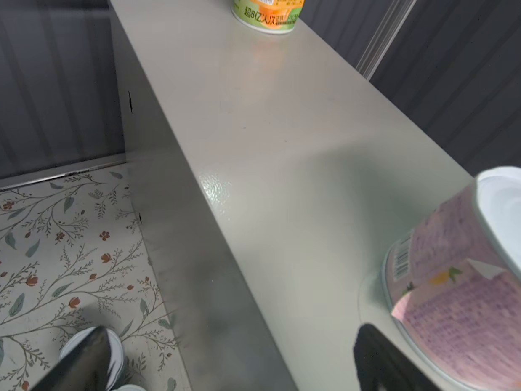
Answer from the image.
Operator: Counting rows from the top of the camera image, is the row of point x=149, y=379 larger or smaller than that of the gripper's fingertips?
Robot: The row number is larger for point x=149, y=379.
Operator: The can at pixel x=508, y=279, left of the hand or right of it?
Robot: Pretty sure it's right.
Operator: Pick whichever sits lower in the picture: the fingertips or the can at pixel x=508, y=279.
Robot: The fingertips are lower in the picture.
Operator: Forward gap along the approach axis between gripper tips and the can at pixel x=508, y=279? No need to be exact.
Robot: 1 cm forward.
